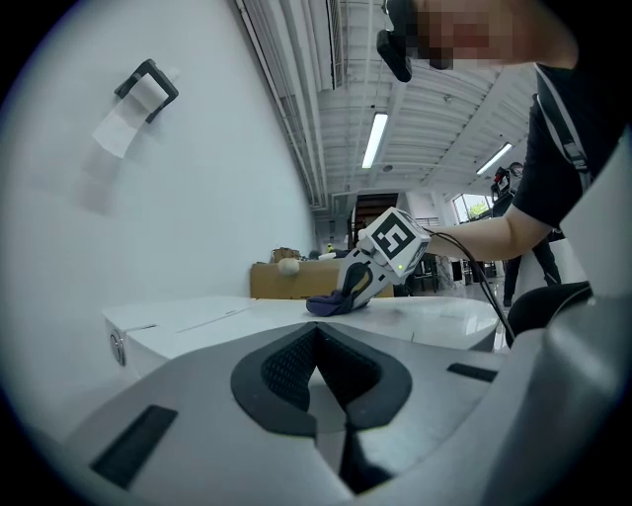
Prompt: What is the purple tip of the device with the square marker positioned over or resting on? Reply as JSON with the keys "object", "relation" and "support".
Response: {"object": "purple tip of the marked device", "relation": "on or just above", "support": "white surface"}

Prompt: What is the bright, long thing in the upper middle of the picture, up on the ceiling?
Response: It is a strip light.

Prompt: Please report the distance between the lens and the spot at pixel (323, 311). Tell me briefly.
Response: 24.7 centimeters from the camera.

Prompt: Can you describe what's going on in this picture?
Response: A person in a dark short-sleeved top is reaching over a white surface with a hand-held device that has a black-and-white square marker on it. In the foreground is a grey gripper with black, textured jaws. Behind them is a bright indoor space with a white ceiling, strip lights and another person in the background.

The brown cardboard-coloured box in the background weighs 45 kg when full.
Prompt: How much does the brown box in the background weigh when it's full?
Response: 45 kg

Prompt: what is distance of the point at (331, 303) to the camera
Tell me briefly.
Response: The depth is 25.5 centimeters.

